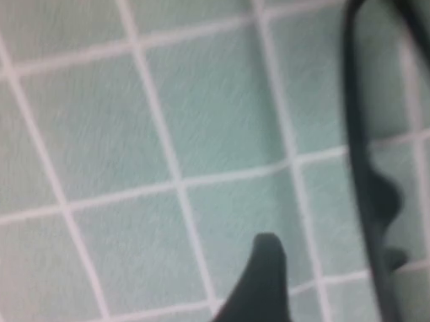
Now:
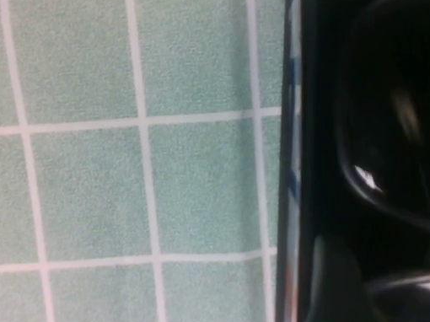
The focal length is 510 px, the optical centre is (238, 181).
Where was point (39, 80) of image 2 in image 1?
out of view
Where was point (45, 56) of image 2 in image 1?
out of view
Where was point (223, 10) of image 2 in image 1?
out of view
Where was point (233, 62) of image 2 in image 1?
out of view
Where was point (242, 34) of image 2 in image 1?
out of view
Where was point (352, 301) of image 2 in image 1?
on the gripper
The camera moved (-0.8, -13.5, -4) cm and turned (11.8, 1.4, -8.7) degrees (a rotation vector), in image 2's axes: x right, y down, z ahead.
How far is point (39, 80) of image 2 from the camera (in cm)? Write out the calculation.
Same point in image 1: out of view, so can't triangulate
Depth by eye ~ 17.6 cm
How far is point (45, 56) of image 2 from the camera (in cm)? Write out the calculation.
Same point in image 1: out of view, so can't triangulate
Depth by eye ~ 17.5 cm
